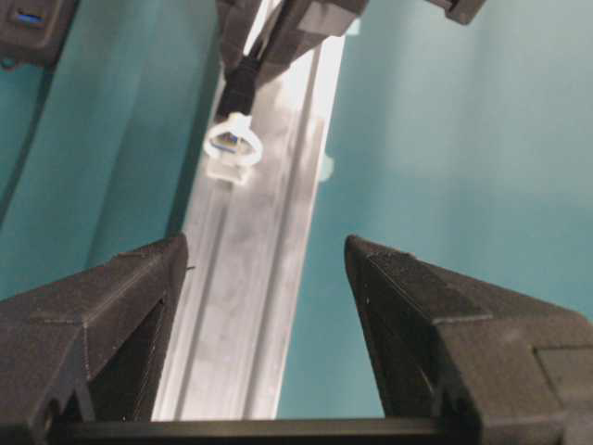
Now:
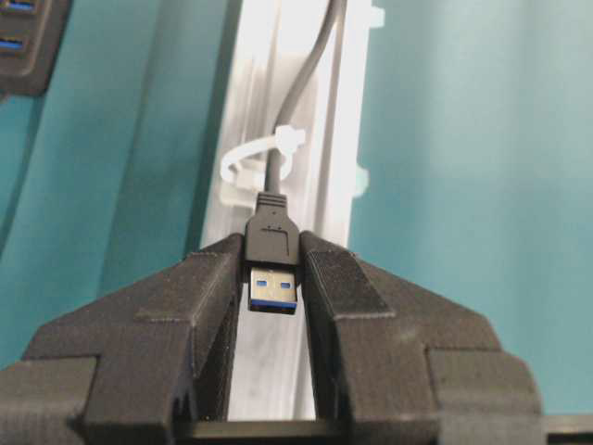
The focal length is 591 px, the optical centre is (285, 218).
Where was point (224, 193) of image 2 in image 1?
[211, 168]
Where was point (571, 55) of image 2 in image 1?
[517, 75]
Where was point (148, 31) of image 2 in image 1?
[151, 18]
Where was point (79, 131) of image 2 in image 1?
[84, 102]
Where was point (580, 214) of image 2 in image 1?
[509, 212]
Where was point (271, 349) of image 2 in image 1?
[240, 302]
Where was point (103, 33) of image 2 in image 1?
[110, 16]
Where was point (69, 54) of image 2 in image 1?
[79, 32]
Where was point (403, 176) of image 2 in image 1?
[363, 167]
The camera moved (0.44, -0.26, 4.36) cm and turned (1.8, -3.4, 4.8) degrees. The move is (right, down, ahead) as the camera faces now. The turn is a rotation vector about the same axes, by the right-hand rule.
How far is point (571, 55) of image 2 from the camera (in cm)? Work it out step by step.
Match in image 1: (517, 75)
Lens distortion: small
Corrected for the turn = (517, 75) rotated by (-1.8, 3.4, -4.8) degrees = (544, 71)
Shift in x = 544 − 571 = -27 px
Pixels from centre = 544 − 285 = 259 px
Depth = (focal length × move right − pixels from centre × move ahead) ÷ shift = (591 × 0.44 − 259 × 4.36) ÷ (-27) = (260.04 − 1129.24) ÷ (-27) = -869.2 ÷ (-27) = 32.2 cm
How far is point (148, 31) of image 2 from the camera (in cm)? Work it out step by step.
Match in image 1: (151, 18)
Lens distortion: small
Corrected for the turn = (151, 18) rotated by (-1.8, 3.4, -4.8) degrees = (173, 51)
Shift in x = 173 − 148 = 25 px
Pixels from centre = 173 − 285 = -112 px
Depth = (focal length × move right − pixels from centre × move ahead) ÷ shift = (591 × 0.44 − (-112) × 4.36) ÷ 25 = (260.04 − (-488.32)) ÷ 25 = 748.36 ÷ 25 = 29.9 cm
